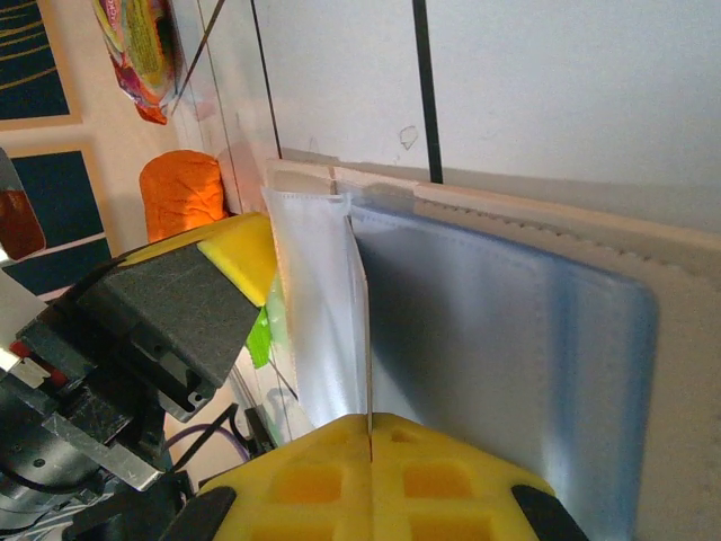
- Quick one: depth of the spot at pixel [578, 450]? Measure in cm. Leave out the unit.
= 6.5
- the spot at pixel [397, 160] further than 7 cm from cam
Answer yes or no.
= yes
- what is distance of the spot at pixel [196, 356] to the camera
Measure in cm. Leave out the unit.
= 16.7
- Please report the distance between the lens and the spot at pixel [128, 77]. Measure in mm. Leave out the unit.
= 366
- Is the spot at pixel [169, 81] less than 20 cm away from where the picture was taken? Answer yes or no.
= no
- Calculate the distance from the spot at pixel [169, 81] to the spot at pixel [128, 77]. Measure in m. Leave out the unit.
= 0.043
